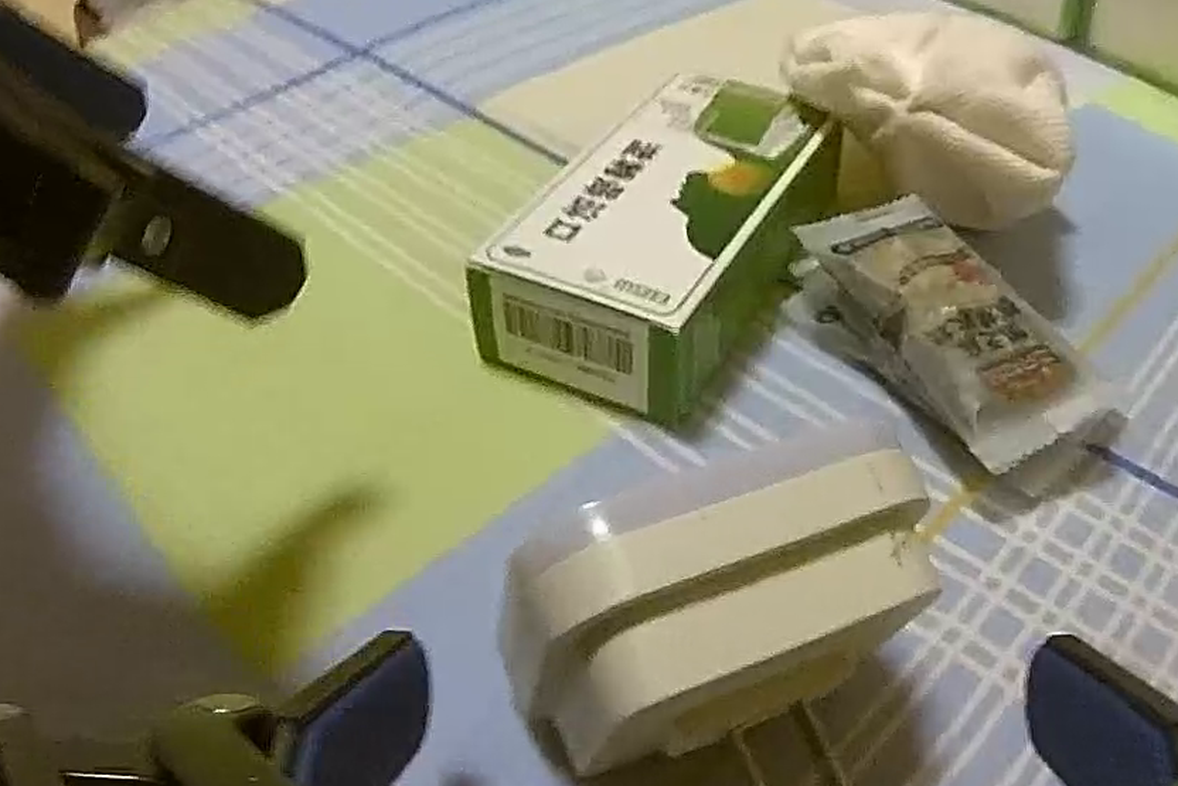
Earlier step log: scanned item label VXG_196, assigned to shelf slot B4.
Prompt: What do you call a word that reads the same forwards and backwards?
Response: It is called a palindrome.

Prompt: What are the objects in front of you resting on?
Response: A checked, patterned cloth

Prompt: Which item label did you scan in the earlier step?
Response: VXG_196

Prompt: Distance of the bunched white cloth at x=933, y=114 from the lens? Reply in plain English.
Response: The camera is separated from the bunched white cloth at x=933, y=114 by 10.6 in.

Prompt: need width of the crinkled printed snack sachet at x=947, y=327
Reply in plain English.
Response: Measured across, the crinkled printed snack sachet at x=947, y=327 comes to 1.5 in.

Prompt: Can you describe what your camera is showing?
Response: A green and white box, small printed packets, a bunched cream cloth item and a rounded white plastic object rest on a colourful checked cloth, with dark gripper parts at the edges.

